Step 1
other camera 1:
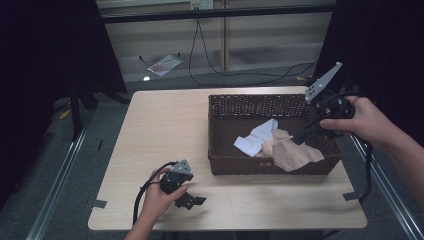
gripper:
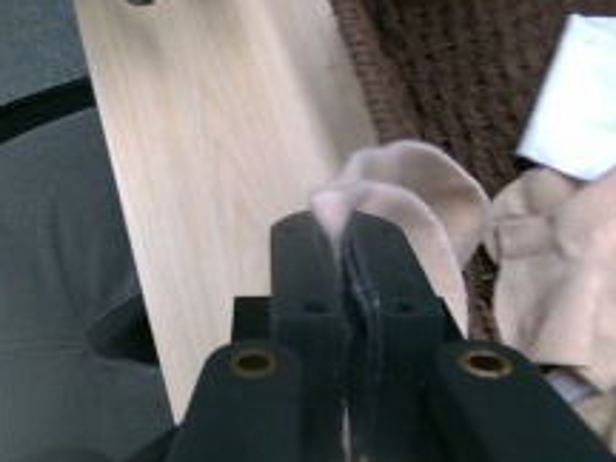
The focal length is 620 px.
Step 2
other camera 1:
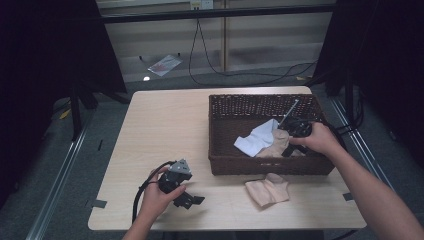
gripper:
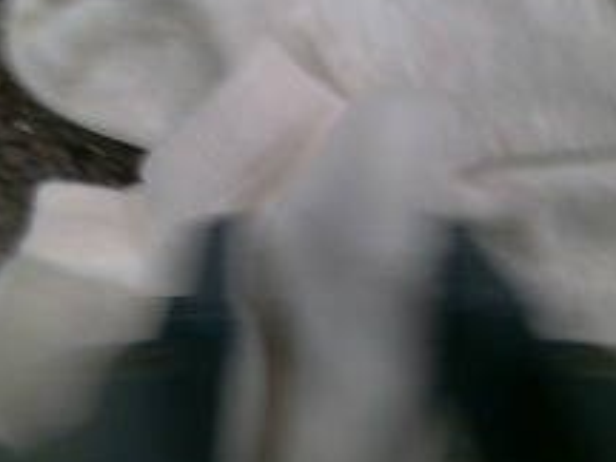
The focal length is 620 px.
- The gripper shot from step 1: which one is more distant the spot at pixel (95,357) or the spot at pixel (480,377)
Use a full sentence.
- Depth comparison of the spot at pixel (95,357) and the spot at pixel (480,377): the farther is the spot at pixel (95,357).
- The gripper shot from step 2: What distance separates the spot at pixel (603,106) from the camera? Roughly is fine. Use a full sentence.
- Looking through the camera, the spot at pixel (603,106) is about 10 cm away.
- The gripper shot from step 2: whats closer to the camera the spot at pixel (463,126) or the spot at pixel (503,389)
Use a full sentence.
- Looking at the spot at pixel (463,126) and the spot at pixel (503,389), what sits nearer the lens is the spot at pixel (503,389).
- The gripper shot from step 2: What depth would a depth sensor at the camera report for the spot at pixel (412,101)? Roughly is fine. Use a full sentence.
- The camera sees the spot at pixel (412,101) at a depth of 10 cm.
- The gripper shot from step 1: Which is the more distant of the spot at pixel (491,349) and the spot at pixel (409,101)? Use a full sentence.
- Between the spot at pixel (491,349) and the spot at pixel (409,101), the one lying at greater depth is the spot at pixel (409,101).
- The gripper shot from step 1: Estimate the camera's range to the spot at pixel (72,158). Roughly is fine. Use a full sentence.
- The depth at the spot at pixel (72,158) is 48 cm.
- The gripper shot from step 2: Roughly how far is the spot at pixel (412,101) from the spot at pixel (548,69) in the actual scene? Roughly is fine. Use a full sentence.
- Going straight from the spot at pixel (412,101) to the spot at pixel (548,69) covers 2 cm.
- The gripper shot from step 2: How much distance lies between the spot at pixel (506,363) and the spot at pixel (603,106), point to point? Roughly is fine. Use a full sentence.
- The distance of the spot at pixel (506,363) from the spot at pixel (603,106) is about 5 cm.
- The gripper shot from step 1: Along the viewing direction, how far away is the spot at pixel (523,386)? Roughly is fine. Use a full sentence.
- The distance between the lens and the spot at pixel (523,386) is 7 cm.
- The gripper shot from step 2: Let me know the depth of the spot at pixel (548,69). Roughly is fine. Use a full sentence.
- The camera sees the spot at pixel (548,69) at a depth of 10 cm.
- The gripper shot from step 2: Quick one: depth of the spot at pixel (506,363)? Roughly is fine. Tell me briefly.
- The depth of the spot at pixel (506,363) is 7 cm.
